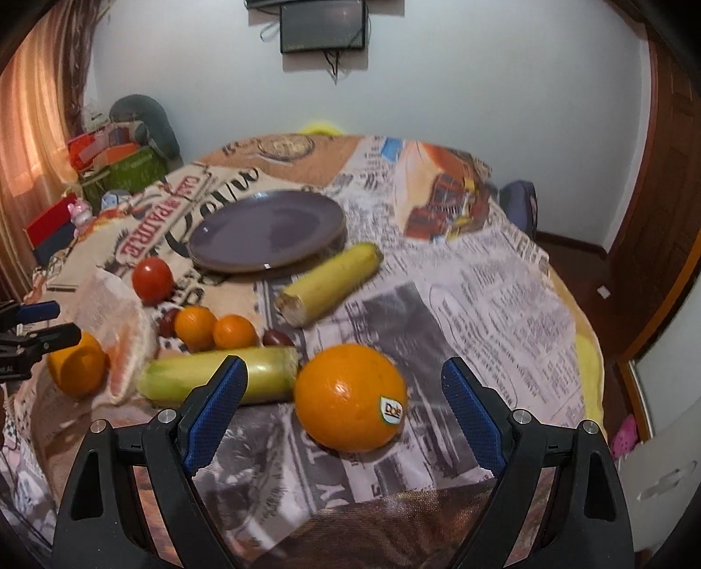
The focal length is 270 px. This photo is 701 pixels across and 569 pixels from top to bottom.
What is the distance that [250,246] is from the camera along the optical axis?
0.299 meters

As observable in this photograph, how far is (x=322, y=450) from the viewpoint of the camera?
5.67 inches

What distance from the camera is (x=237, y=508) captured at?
106 mm

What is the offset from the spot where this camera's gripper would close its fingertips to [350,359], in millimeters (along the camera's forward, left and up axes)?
(16, -3, -1)

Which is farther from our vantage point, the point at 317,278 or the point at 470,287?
the point at 470,287

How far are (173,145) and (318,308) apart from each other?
63.73 inches

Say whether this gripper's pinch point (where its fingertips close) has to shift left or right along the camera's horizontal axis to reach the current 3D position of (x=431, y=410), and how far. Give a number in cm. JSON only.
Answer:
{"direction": "right", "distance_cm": 5.8}

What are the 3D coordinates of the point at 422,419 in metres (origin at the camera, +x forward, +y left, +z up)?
(0.158, -0.053, -0.085)

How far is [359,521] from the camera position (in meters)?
0.109

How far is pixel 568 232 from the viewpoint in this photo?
1.341 metres

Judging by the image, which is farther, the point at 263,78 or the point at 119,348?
the point at 263,78

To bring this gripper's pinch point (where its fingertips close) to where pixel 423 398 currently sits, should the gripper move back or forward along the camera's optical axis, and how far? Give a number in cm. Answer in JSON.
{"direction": "forward", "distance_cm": 4.0}

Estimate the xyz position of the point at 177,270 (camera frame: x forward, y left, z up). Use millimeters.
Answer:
(275, 193, 23)

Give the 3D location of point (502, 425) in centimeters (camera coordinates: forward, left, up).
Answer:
(6.2, -4.7, -4.0)

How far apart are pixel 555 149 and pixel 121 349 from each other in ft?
6.021

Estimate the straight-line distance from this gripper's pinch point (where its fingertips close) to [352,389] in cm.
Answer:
1.4

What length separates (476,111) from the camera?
1011 mm

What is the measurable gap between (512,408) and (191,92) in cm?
176.5

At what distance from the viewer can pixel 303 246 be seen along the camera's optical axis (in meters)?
0.283

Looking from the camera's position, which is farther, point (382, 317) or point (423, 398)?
point (382, 317)

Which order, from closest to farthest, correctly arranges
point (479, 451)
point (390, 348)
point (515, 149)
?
point (479, 451) → point (390, 348) → point (515, 149)

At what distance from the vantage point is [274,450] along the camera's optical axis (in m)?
0.141

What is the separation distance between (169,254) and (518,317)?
400 millimetres

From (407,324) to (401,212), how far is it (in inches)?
7.06

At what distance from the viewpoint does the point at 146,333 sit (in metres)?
0.183

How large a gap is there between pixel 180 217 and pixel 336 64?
113.5cm

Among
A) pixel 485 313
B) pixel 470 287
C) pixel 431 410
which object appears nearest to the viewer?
pixel 431 410
